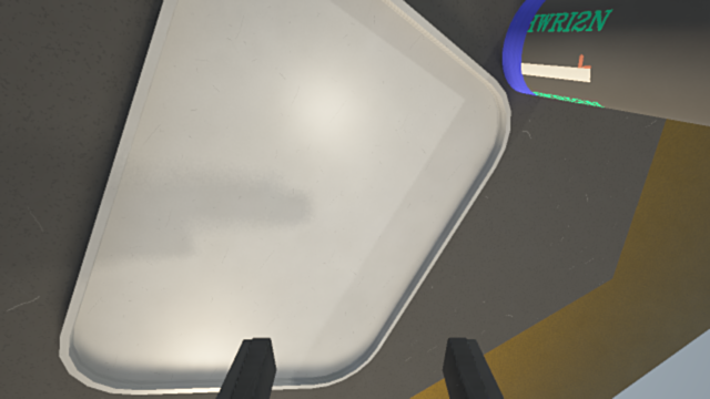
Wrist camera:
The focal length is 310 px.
Judging by eye, the tray at (279, 192) is 17.9 cm from the camera.
Measured from the camera, the closer of the surface at (78, 190) and the surface at (528, 23) is the surface at (78, 190).
Of the surface at (683, 200) and the surface at (240, 10), the one sitting further away is the surface at (683, 200).
Given the surface at (524, 347) and the surface at (608, 19), the farther one from the lens is the surface at (524, 347).
The distance of the surface at (528, 23) from the tray at (279, 192) is about 17.6 cm.
